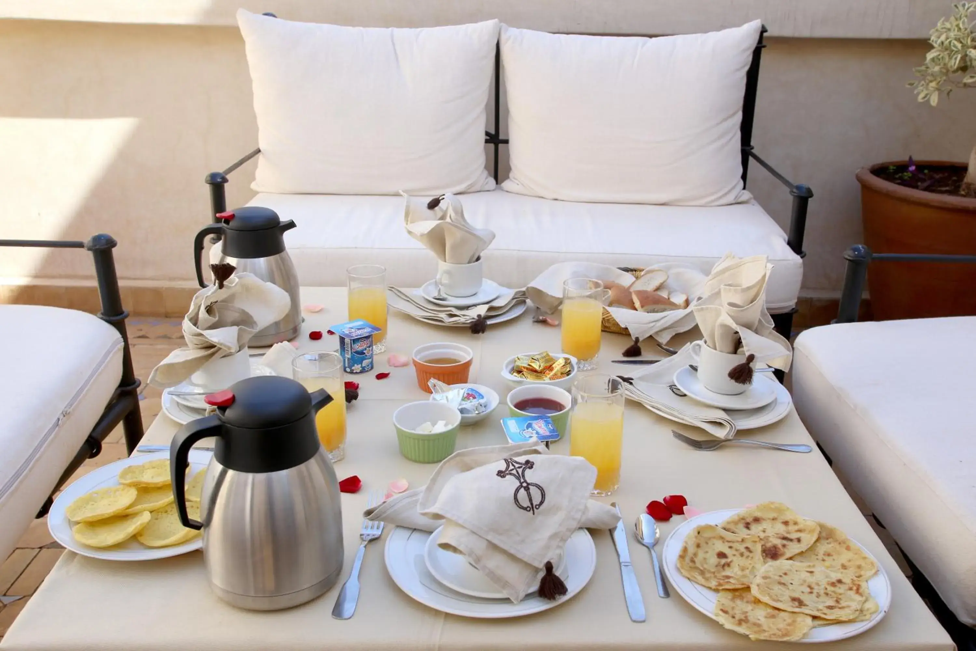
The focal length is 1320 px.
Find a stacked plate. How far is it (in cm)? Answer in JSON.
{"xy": [468, 584], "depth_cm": 150.0}
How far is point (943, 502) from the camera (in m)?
1.816
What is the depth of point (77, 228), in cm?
386.7
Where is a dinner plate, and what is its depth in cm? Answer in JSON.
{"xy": [711, 596], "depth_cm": 150.3}
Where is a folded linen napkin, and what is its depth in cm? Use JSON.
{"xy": [504, 509], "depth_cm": 146.1}
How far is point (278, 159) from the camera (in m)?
3.318
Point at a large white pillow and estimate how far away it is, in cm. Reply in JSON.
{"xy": [370, 105], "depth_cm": 327.6}
